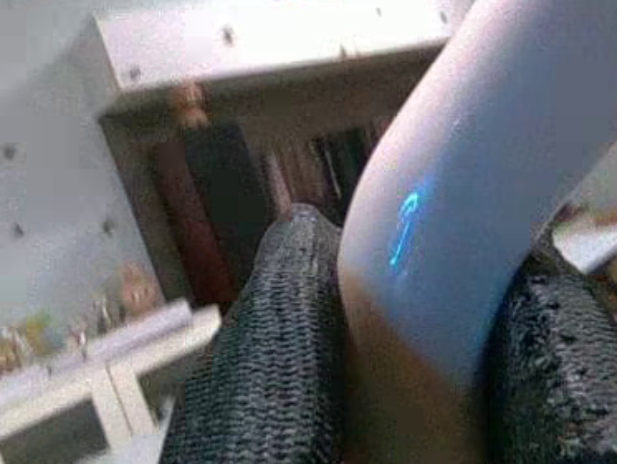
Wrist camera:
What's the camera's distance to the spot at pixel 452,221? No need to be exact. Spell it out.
seventy-one millimetres
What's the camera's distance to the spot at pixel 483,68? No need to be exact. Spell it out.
seventy millimetres
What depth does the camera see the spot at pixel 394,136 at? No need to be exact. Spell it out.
seventy-eight millimetres
